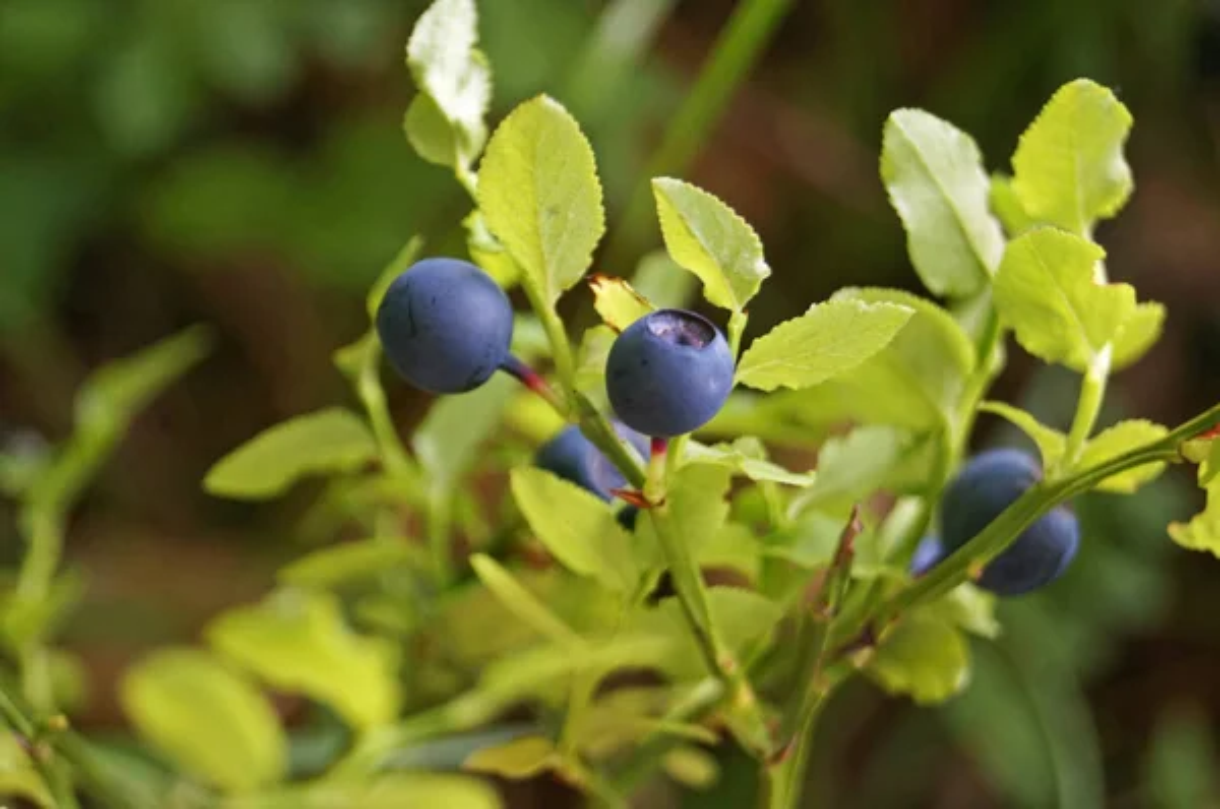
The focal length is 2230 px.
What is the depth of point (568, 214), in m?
0.114
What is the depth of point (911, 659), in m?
0.132
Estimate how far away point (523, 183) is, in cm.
11.3
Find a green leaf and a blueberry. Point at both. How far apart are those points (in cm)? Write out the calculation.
Green leaf: pixel (543, 196), depth ≈ 11.3 cm
Blueberry: pixel (989, 505), depth ≈ 13.2 cm
Difference in the image plane ≈ 3.1 cm
Depth difference = 13.2 - 11.3 = 1.9 cm
Distance = √(difference in the image plane² + depth difference²) = √(3.1² + 1.9²) = 3.6 cm
